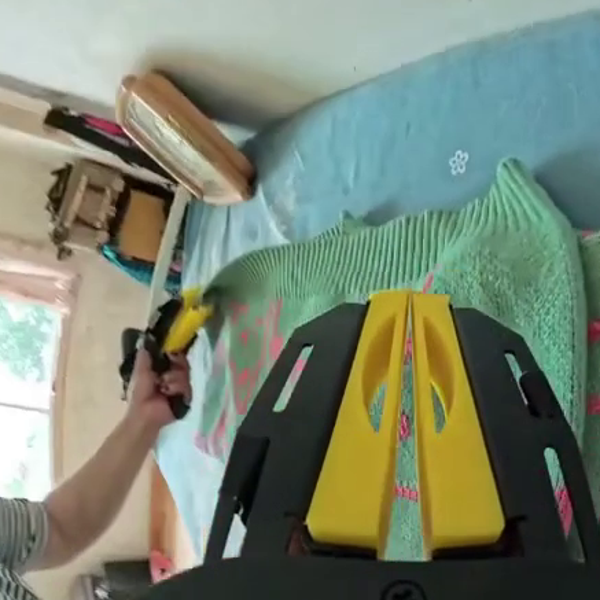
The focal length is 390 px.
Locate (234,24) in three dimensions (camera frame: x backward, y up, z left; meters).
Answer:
(-0.428, 0.346, 0.105)

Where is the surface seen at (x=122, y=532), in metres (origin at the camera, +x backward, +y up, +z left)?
(-3.025, -2.014, 1.716)

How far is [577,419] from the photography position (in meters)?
0.144

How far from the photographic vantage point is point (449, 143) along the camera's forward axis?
0.302m

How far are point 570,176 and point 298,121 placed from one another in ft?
1.654

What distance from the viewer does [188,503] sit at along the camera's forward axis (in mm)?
807

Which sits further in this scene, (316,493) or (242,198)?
(242,198)

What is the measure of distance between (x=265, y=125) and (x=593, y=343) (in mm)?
749

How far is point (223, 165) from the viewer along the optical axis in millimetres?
689

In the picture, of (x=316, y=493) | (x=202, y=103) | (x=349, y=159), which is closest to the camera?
(x=316, y=493)

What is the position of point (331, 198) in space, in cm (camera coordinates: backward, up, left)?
(-46.8, 12.5, -3.5)

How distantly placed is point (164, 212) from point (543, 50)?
224.0 cm

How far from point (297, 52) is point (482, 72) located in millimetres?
277

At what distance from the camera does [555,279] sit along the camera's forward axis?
169mm

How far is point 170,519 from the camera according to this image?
298.2cm

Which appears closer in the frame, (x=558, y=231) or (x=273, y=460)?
(x=273, y=460)

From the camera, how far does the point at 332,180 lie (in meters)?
0.475

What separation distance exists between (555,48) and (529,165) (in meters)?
0.106

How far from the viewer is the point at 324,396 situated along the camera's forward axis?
0.083 meters

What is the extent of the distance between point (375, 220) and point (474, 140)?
0.430 ft

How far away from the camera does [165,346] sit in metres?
0.545

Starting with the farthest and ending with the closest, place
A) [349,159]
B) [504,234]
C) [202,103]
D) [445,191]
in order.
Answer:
[202,103] → [349,159] → [445,191] → [504,234]
